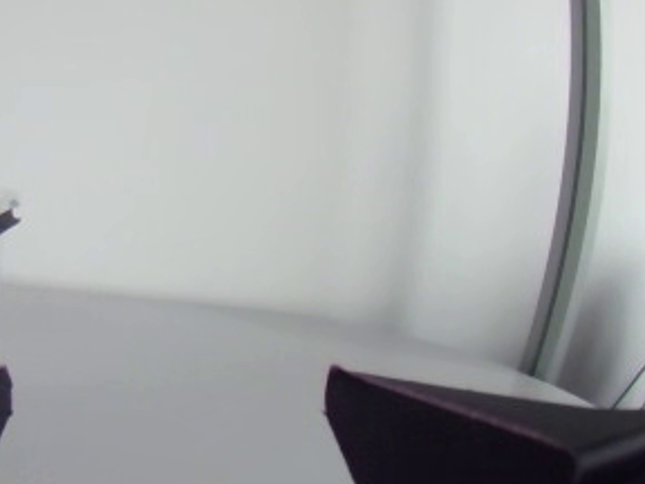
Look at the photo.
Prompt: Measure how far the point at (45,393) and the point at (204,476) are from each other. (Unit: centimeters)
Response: About 18.6 centimeters.

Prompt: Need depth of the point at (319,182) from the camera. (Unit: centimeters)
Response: About 81.8 centimeters.

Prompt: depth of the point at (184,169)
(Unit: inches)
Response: About 29.8 inches.

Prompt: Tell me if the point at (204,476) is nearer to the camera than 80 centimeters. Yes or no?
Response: Yes.

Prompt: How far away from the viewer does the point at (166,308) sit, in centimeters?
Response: About 74.0 centimeters.

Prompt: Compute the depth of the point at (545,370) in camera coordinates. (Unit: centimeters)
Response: About 71.3 centimeters.

